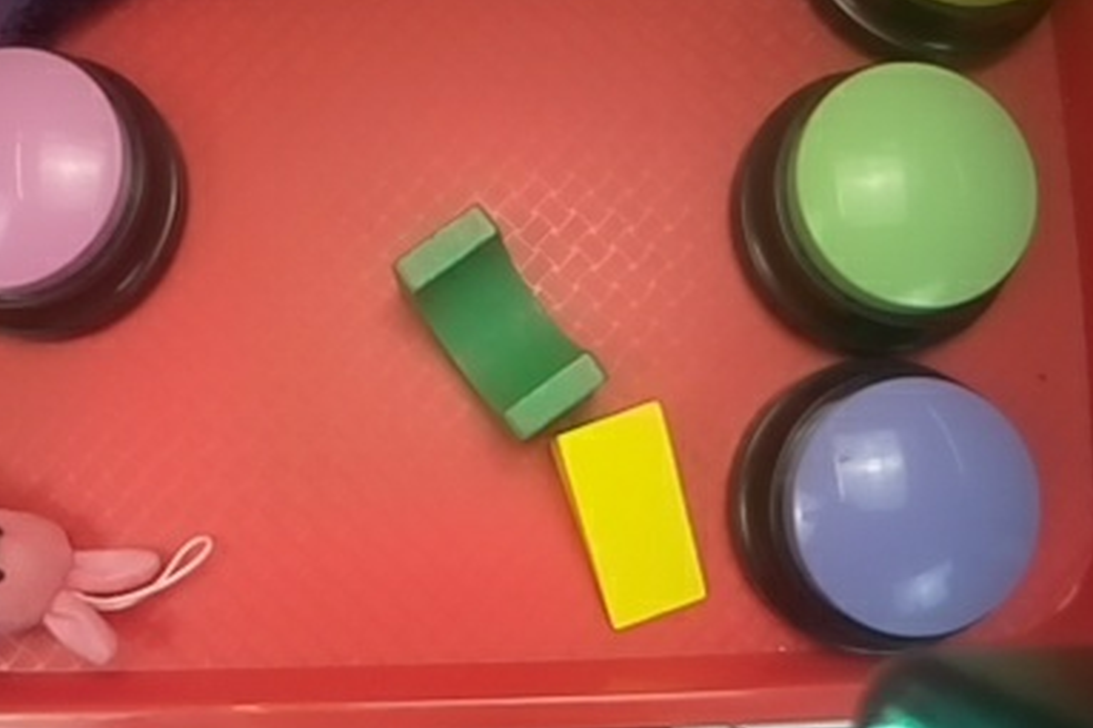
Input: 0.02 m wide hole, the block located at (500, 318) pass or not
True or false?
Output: false
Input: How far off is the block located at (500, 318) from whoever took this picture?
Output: approximately 27.0 cm
